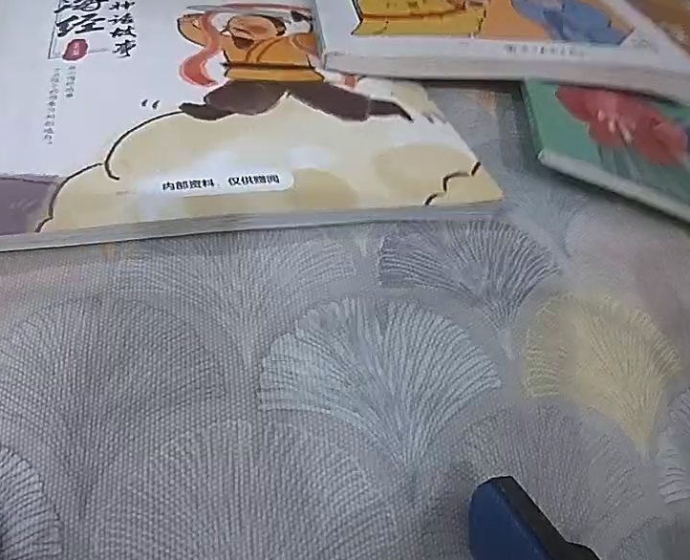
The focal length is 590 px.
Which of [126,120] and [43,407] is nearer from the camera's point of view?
[43,407]

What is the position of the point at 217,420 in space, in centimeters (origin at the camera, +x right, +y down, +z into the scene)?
(-2.5, 2.8, 11.5)

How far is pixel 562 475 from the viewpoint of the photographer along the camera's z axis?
0.122 meters

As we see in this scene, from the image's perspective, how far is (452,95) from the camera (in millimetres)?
209

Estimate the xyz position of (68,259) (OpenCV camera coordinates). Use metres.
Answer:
(-0.067, -0.006, 0.133)

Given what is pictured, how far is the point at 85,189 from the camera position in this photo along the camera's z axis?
0.467 feet

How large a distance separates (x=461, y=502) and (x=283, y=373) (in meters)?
0.047

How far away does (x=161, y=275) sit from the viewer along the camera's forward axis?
136 mm

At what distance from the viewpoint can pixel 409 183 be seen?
166 mm

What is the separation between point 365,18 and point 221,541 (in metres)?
0.199

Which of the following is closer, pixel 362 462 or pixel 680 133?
pixel 362 462

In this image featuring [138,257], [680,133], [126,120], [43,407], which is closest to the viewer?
[43,407]

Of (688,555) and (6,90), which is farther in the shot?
(6,90)

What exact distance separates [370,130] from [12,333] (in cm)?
12.0

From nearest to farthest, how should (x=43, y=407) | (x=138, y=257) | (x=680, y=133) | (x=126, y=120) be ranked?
(x=43, y=407) < (x=138, y=257) < (x=126, y=120) < (x=680, y=133)

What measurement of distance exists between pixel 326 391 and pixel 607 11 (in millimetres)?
240

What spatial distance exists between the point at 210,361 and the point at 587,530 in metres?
0.092

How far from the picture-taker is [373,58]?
0.648ft

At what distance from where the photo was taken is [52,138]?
154 mm

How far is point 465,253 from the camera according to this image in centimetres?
16.0

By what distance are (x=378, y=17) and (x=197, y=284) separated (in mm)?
148

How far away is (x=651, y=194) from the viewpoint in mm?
177

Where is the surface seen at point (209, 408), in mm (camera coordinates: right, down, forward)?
(-27, 26, 116)
